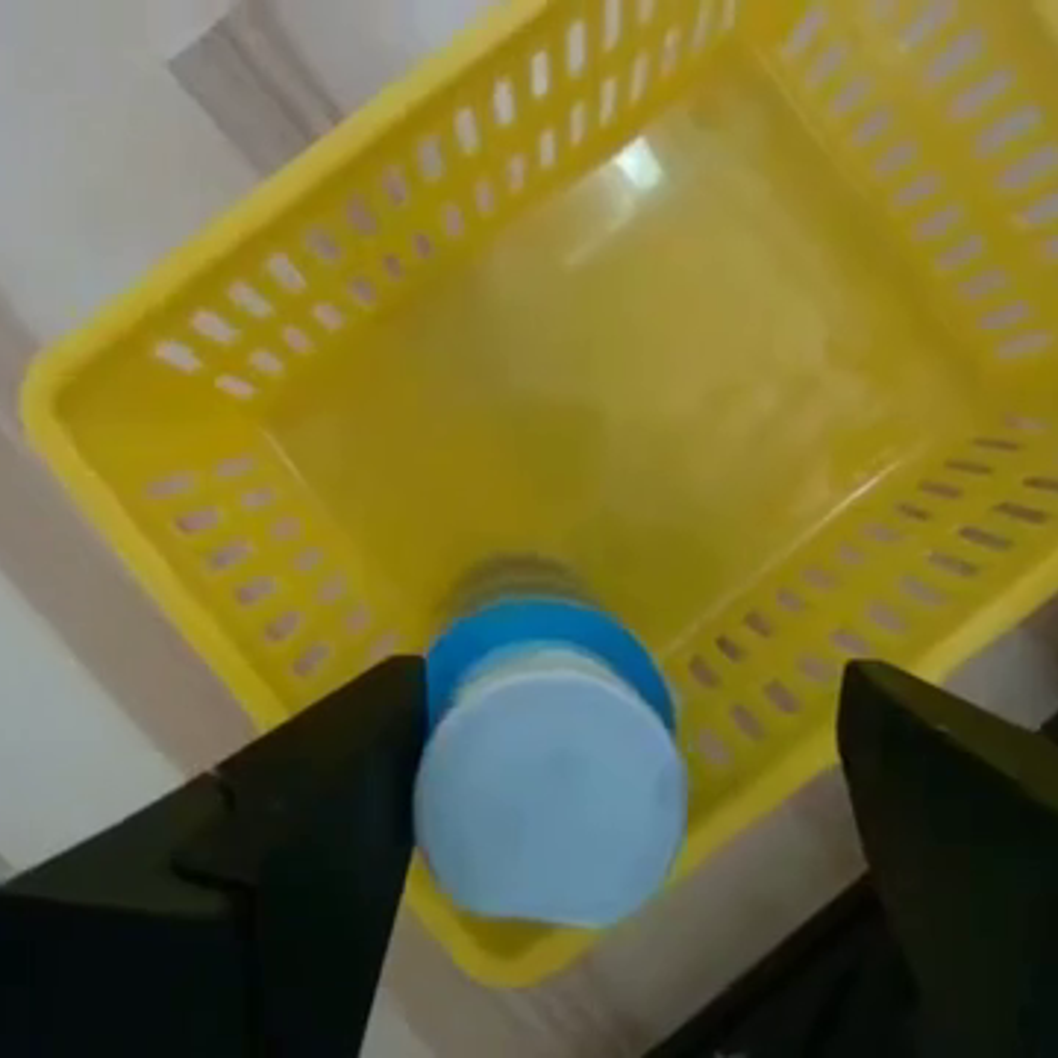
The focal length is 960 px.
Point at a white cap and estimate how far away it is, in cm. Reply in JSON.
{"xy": [548, 792], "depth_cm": 9.2}
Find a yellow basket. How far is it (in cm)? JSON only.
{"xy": [668, 383], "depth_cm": 19.0}
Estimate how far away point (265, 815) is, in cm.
6.8
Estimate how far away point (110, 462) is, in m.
0.133
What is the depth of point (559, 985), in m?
0.199
